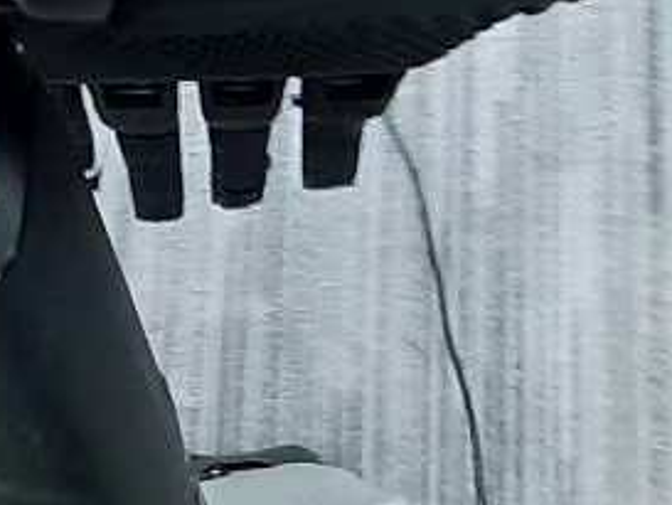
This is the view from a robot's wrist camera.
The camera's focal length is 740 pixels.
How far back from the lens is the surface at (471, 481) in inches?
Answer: About 21.8 in.
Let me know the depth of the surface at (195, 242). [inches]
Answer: Maybe 22.2 in.
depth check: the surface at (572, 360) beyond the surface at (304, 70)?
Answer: Yes
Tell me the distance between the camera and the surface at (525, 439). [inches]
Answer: Around 22.1 in.
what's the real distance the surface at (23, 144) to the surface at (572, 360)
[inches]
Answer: Best guess: 22.0 in.
